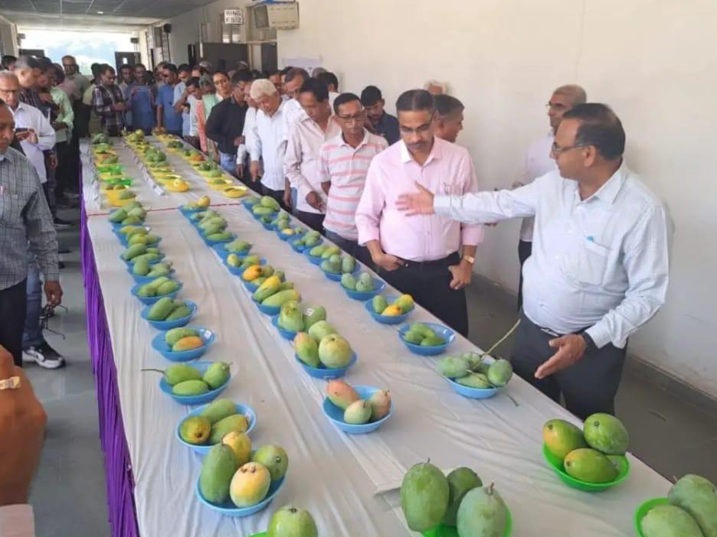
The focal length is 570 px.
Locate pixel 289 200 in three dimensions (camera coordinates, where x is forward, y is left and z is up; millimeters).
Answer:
(4216, 508, 503)

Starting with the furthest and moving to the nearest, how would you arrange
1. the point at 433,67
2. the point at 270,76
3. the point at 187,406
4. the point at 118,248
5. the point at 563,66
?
the point at 270,76 → the point at 433,67 → the point at 563,66 → the point at 118,248 → the point at 187,406

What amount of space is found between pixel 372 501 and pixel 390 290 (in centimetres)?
114

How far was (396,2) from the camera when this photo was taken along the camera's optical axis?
5.50 meters

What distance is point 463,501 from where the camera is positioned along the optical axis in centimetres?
102

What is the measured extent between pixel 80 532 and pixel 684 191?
10.2 feet

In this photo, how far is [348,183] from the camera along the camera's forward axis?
3.03 metres

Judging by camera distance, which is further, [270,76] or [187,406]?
[270,76]

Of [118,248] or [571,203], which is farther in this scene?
[118,248]

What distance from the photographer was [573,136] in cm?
168

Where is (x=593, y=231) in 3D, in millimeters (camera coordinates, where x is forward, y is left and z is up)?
(1720, -711, 113)

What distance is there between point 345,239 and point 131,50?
84.1 ft

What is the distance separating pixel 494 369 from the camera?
1.50 m

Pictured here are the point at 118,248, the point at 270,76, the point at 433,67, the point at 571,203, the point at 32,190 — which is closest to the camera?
the point at 571,203

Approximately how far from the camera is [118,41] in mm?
25274

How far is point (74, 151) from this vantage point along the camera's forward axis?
7.01m

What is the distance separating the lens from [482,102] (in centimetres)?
436

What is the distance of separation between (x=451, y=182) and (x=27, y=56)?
430 cm

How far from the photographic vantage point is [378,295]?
2105 millimetres

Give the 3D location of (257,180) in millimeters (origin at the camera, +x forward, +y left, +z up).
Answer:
(5240, 928, 809)

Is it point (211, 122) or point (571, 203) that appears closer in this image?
point (571, 203)

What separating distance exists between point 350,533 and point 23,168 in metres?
1.95

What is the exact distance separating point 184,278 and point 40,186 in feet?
2.33
